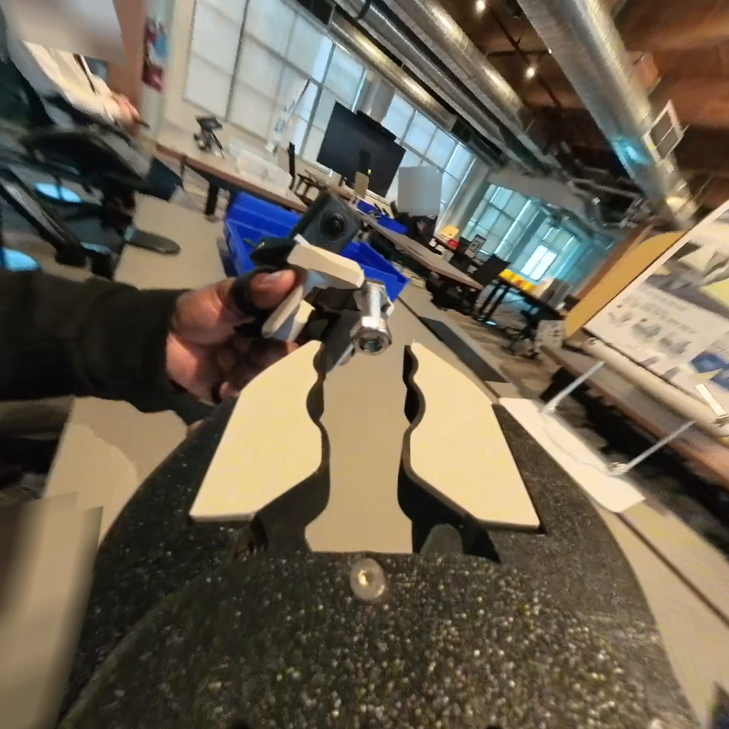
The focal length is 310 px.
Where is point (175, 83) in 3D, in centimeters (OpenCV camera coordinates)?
(-298.5, -444.3, 483.3)

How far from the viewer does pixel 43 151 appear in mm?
368

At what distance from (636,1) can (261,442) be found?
5025 millimetres

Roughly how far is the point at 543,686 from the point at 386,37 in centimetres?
620.8

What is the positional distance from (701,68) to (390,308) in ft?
17.092

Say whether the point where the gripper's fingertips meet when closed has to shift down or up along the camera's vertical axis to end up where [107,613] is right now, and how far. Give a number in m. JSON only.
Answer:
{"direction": "down", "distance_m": 0.049}

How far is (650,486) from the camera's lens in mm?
2334

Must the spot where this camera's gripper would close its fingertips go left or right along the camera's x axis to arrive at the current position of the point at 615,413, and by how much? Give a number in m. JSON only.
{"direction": "right", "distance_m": 1.405}

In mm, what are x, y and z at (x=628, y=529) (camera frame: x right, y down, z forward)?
(347, 217, 402)

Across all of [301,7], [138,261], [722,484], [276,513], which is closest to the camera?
[276,513]

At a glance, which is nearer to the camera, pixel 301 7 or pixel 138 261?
pixel 138 261

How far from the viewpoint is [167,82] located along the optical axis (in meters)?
4.807

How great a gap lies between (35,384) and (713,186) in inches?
267.72

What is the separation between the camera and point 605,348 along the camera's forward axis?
1.707 feet

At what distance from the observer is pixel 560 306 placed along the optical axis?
13.356ft

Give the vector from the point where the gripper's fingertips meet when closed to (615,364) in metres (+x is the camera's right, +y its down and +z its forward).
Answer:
(0.419, 0.010, 0.368)

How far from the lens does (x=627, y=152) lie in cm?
361.7

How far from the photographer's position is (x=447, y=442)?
7.7 cm

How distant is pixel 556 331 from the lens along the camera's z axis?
4.005 meters

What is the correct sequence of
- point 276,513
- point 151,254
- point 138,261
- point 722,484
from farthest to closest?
point 722,484
point 151,254
point 138,261
point 276,513

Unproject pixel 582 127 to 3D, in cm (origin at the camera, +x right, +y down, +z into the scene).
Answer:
(317.7, -344.8, 445.5)

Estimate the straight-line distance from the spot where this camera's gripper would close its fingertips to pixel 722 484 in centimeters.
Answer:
177.5

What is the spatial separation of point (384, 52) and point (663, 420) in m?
6.457

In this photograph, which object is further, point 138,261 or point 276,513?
point 138,261

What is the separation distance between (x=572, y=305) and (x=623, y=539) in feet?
14.697

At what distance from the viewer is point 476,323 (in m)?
4.886

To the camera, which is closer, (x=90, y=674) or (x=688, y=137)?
(x=90, y=674)
